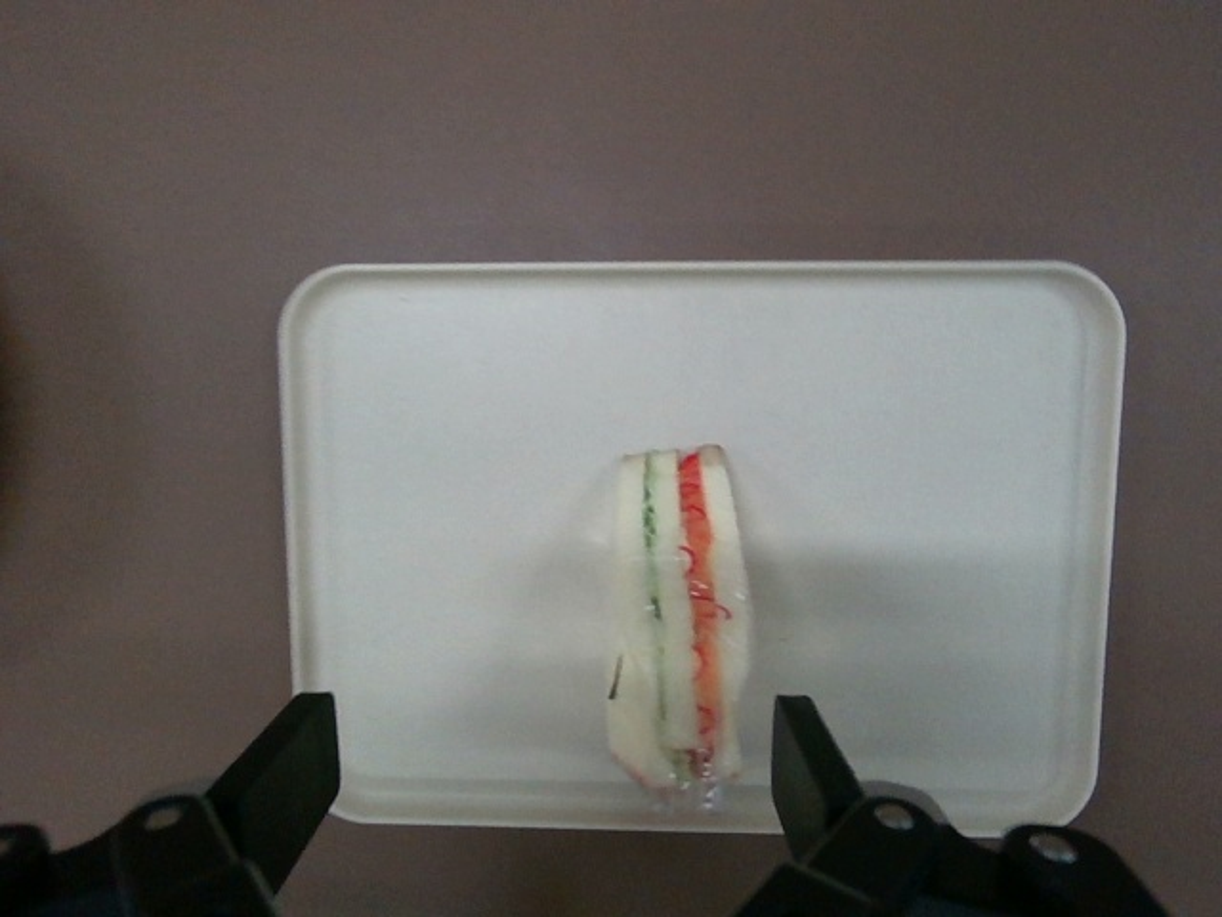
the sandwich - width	0.057 meters
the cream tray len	0.385 meters
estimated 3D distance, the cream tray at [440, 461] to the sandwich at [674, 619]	0.134 meters
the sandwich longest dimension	0.142 meters
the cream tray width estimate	0.268 meters
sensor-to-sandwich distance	0.295 meters
